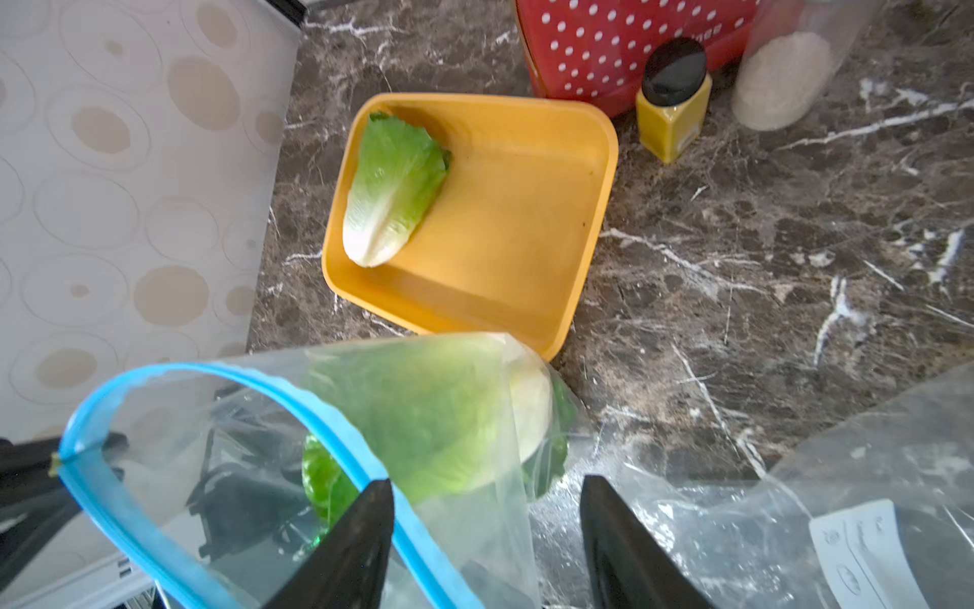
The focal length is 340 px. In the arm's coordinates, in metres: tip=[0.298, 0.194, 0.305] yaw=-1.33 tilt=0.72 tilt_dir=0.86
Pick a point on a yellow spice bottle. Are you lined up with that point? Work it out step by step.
Yellow spice bottle: pixel (673, 100)
Going straight down, the gripper lands at: (615, 382)
Gap right in the image: about 0.060 m
Gap up in the image: about 0.211 m
Image right, in the arm's axes = (cos(yaw), sin(yaw)) = (cos(-1.33), sin(-1.33)) = (0.238, -0.971)
Image up, in the arm's axes = (-sin(yaw), cos(yaw)) = (0.971, 0.238)
Move = gap right * image right + gap up * image up = 0.060 * (0.238, -0.971) + 0.211 * (0.971, 0.238) = (0.219, -0.008) m
Target = tip + move = (0.298, 0.194) + (0.219, -0.008) = (0.517, 0.186) m
Length of the move = sqrt(0.219^2 + (-0.008)^2) = 0.219 m
Lined up (within 0.02 m)? 0.219 >= 0.02, so no
